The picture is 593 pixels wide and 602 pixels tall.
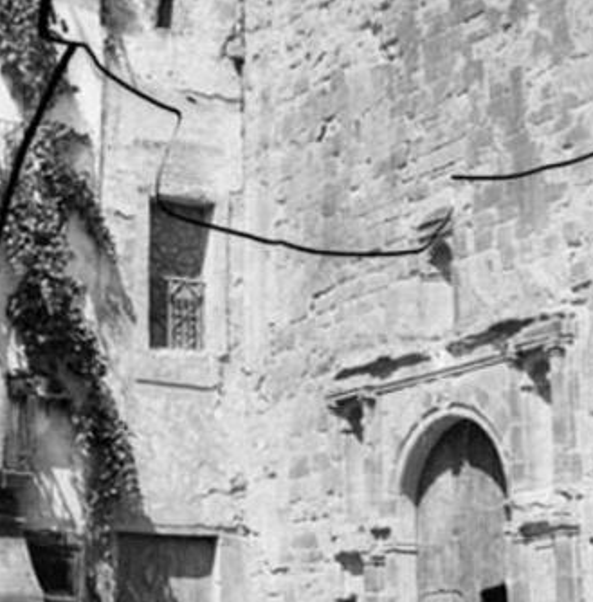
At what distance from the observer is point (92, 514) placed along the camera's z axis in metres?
15.8

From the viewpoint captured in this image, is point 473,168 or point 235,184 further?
point 235,184

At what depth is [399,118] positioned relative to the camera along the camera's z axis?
15031 millimetres

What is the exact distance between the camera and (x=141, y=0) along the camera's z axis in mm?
17211

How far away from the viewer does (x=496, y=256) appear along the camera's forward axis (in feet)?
45.0

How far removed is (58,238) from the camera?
15.8 metres

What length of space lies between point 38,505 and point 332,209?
3686 mm

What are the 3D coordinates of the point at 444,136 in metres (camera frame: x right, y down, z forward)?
(1.21, -1.35, 14.45)

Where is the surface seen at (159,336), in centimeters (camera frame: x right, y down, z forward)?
(-129, 33, 1663)

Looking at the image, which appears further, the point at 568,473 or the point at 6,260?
the point at 6,260

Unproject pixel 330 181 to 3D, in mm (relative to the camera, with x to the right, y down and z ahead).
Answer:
(307, -1075, 15792)

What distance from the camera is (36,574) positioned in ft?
50.3

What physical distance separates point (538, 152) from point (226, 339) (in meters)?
4.48

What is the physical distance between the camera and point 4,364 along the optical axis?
15.5 meters

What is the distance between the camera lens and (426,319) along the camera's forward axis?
566 inches

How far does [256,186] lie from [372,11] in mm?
2202

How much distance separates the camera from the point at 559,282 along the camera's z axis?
13026mm

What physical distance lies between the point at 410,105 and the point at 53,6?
3.67 metres

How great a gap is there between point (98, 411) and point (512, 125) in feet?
15.4

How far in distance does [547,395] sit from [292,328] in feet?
11.9

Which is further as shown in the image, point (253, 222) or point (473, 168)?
point (253, 222)
